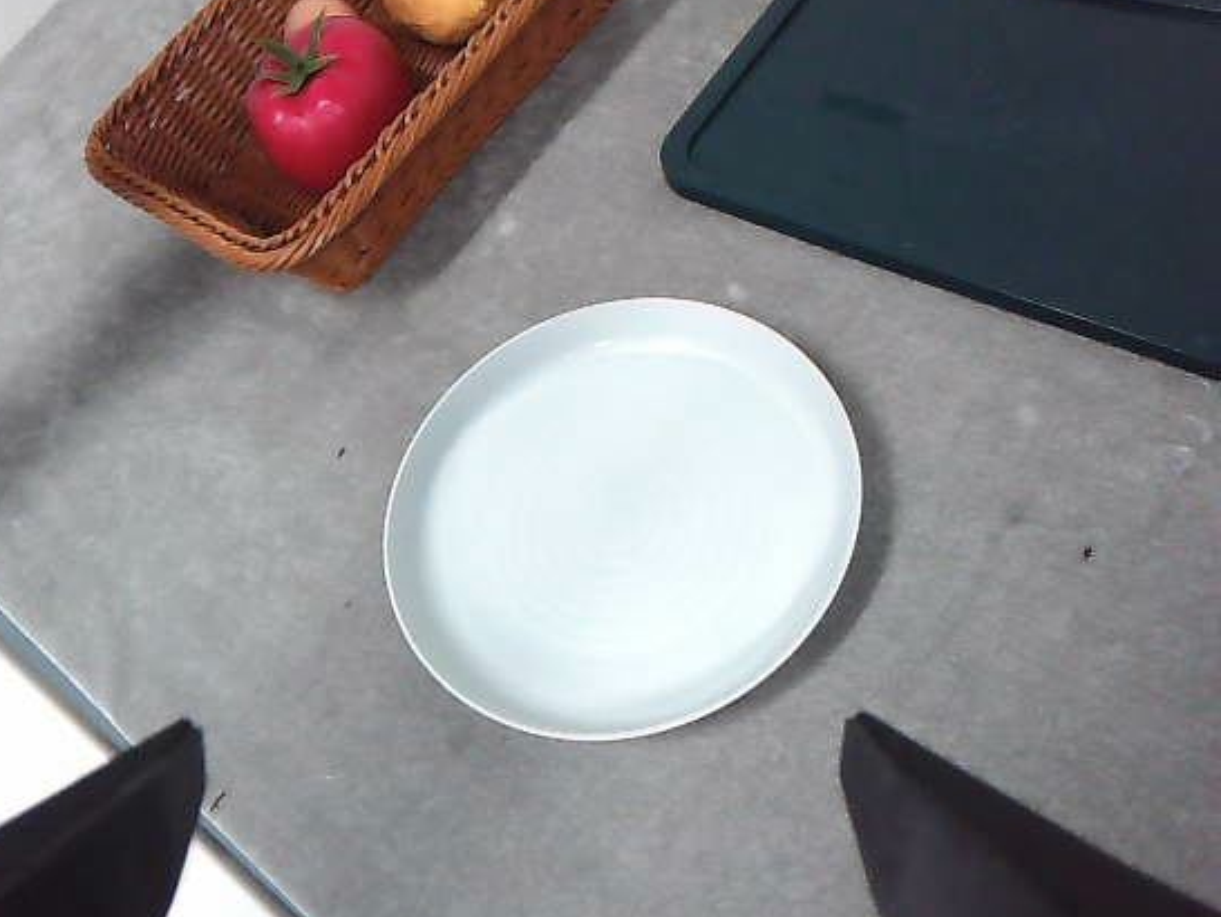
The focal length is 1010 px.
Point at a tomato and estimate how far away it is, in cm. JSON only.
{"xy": [329, 90], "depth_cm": 46.3}
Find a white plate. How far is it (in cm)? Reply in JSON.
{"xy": [627, 499], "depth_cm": 39.5}
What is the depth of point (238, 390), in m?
0.501
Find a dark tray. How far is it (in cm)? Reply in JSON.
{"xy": [1000, 139], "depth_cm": 41.0}
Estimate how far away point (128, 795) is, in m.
0.102
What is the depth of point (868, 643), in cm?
34.3
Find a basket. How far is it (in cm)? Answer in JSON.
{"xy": [175, 150], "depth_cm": 55.8}
